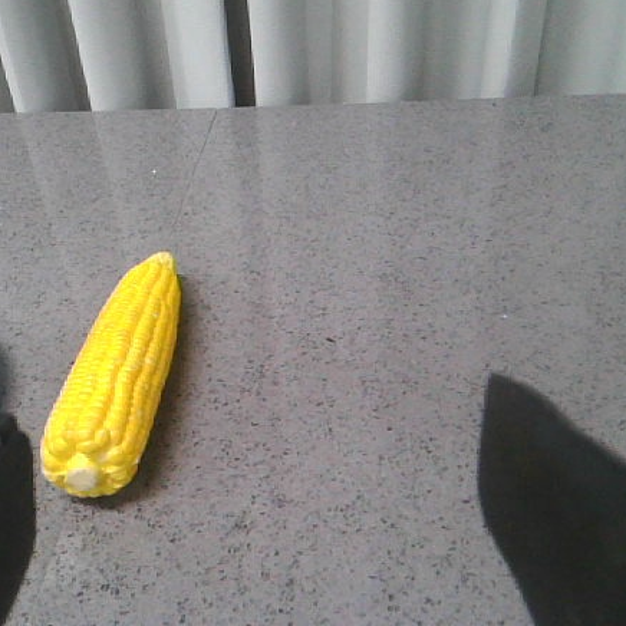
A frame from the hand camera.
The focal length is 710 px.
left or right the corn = Left
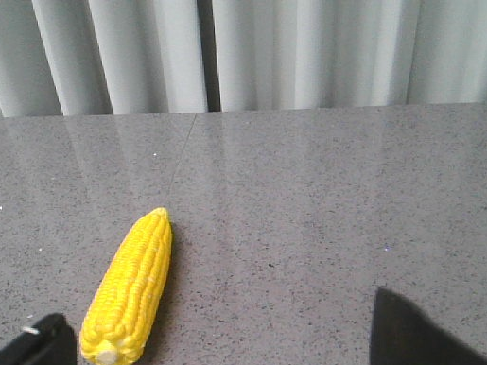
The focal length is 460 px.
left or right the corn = Left
